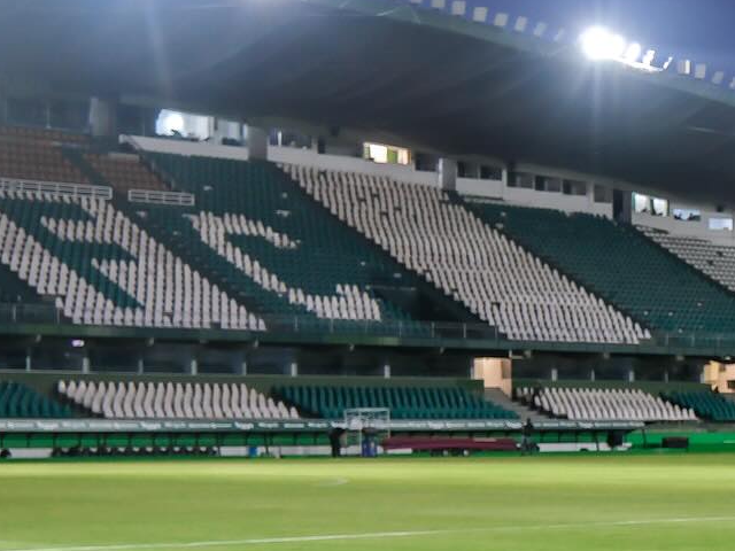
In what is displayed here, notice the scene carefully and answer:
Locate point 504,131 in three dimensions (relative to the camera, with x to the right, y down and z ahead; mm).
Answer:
(6089, -6400, 74160)

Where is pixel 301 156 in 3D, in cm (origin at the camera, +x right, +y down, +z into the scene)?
(-294, -536, 7649)

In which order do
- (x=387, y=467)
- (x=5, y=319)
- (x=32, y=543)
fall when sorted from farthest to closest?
(x=5, y=319)
(x=387, y=467)
(x=32, y=543)

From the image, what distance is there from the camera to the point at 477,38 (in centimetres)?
6124

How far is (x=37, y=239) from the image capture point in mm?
62797

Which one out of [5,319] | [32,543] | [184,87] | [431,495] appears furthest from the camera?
[184,87]

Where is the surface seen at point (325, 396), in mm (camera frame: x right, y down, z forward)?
(-1544, 4495, 62189)

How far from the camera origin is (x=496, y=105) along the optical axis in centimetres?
6974

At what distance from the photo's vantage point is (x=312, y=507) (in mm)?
24123

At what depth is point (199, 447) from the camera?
53094 mm

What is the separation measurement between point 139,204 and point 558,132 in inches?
749

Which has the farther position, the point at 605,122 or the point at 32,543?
the point at 605,122

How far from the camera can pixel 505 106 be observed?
70.0 meters

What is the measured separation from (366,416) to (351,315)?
257 inches

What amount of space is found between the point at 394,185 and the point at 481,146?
4429 millimetres

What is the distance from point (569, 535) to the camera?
60.7 ft

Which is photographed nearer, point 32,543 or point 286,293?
point 32,543

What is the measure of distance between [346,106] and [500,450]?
1881 centimetres

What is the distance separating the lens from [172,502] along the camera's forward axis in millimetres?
25932

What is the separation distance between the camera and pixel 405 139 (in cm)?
7667

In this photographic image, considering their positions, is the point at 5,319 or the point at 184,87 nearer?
the point at 5,319

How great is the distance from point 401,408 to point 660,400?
1428cm

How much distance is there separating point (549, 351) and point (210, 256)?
50.3 ft
